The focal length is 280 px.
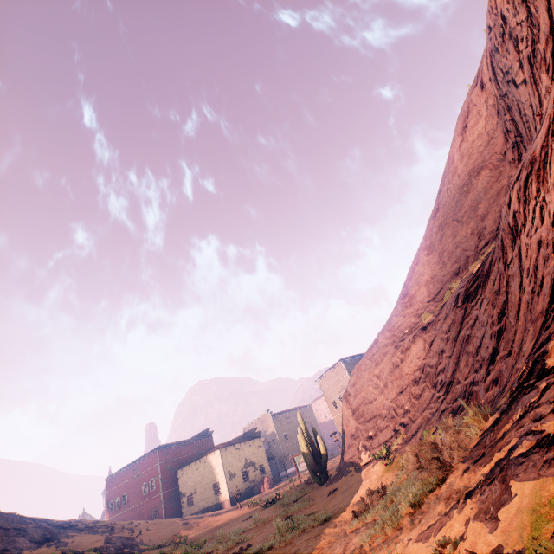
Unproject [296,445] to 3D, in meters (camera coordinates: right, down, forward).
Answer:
(4.19, 36.26, 59.66)

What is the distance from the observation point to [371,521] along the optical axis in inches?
234

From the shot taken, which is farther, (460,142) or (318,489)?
(318,489)

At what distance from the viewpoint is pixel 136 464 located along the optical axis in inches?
1869

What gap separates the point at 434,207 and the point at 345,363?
30.7m

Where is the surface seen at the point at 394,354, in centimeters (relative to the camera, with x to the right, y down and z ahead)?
(627, 414, 1481)

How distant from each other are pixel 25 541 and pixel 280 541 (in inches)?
986

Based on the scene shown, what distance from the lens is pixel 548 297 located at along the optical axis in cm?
400

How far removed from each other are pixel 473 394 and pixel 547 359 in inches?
184

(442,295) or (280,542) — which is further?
(442,295)

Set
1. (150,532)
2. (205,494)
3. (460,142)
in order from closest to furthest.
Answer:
1. (460,142)
2. (150,532)
3. (205,494)

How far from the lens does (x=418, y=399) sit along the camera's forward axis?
37.2 ft

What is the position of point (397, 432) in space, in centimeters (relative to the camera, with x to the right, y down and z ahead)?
(507, 653, 1164)

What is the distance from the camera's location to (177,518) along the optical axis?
99.1 feet

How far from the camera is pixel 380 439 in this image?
12.7m

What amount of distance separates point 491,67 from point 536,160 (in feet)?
28.9

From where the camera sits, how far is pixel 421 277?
53.3 feet

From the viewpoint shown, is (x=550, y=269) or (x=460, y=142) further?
(x=460, y=142)

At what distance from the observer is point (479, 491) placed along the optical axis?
271 centimetres

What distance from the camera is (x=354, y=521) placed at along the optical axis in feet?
21.6

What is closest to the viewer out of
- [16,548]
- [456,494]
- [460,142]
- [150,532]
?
[456,494]

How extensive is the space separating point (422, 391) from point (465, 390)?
4.03 metres

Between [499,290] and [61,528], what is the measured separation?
126ft
